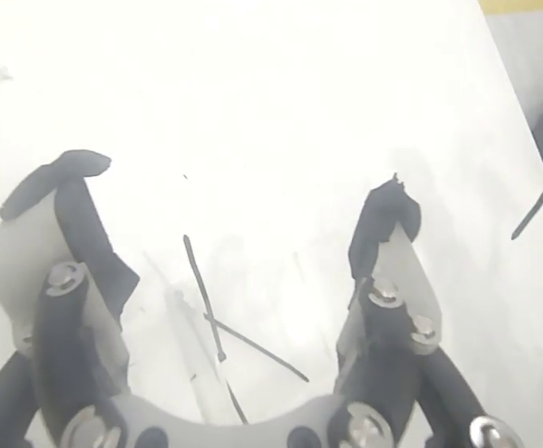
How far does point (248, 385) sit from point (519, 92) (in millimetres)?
2202

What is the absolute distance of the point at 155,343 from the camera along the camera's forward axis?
193 mm

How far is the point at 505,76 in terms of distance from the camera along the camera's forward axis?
41.7cm

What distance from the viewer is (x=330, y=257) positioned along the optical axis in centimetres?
26.4

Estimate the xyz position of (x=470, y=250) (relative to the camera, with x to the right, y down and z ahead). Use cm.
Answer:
(17.7, 2.1, 34.6)

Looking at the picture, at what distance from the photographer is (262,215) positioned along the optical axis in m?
0.237

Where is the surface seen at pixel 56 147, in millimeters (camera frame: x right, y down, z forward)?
(-114, -41, 174)

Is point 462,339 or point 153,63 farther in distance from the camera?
point 462,339

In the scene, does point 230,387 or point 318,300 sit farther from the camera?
point 318,300

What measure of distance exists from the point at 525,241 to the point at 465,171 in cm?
10.6

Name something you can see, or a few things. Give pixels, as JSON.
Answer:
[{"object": "faint clear strip", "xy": [190, 335]}, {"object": "zip tie", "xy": [538, 203]}]

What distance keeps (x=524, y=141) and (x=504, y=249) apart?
0.446 feet

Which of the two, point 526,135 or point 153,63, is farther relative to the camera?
point 526,135

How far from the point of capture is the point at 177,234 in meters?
0.205

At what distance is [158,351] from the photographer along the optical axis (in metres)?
0.194

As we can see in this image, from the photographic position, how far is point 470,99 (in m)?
0.378

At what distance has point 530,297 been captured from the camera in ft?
1.268

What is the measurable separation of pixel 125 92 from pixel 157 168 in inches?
1.92
